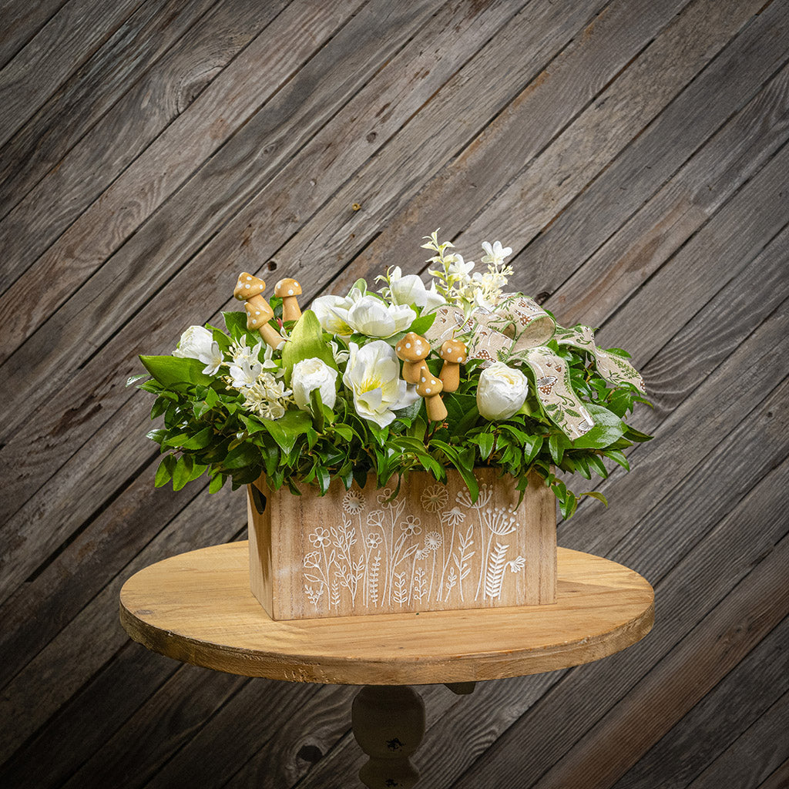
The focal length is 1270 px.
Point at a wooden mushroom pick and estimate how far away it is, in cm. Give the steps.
Pixel: (256, 307)
Endpoints: (241, 272), (274, 347)
Span in the image = sqrt((274 - 241)^2 + (347 - 272)^2) = 82 px
True span: about 7.9 cm
Distance from the camera = focal length * true span / span in the image = 1270 * 7.9 / 82 = 122.4 cm
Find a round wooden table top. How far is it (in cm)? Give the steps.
Pixel: (381, 645)
Endpoints: (121, 621), (649, 629)
Span in the image = sqrt((649 - 121)^2 + (629 - 621)^2) = 528 px
True span: about 49.5 cm
Distance from the camera = focal length * true span / span in the image = 1270 * 49.5 / 528 = 119.1 cm
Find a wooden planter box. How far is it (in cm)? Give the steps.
Pixel: (401, 548)
Endpoints: (250, 553), (555, 541)
Span in the image = sqrt((555 - 250)^2 + (553 - 541)^2) = 305 px
True span: about 30.0 cm
Distance from the camera = focal length * true span / span in the image = 1270 * 30.0 / 305 = 124.9 cm
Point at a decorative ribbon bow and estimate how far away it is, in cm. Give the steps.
Pixel: (531, 347)
Endpoints: (444, 306), (645, 390)
Span in the image = sqrt((645 - 444)^2 + (390 - 306)^2) = 218 px
True span: about 21.7 cm
Distance from the camera = focal length * true span / span in the image = 1270 * 21.7 / 218 = 126.4 cm
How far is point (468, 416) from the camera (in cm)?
122.6
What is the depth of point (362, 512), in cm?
123.7
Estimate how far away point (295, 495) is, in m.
1.222
